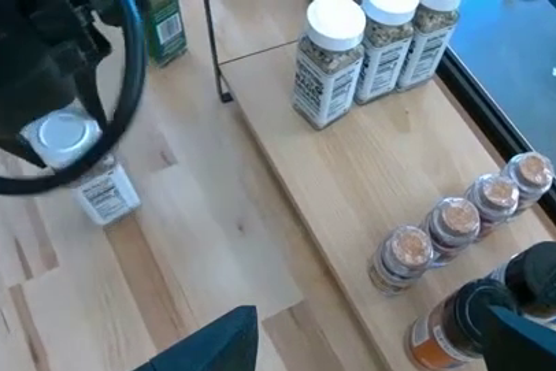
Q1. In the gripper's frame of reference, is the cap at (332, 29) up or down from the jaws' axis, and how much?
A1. up 9.3 cm

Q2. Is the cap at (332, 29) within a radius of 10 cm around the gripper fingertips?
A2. nope

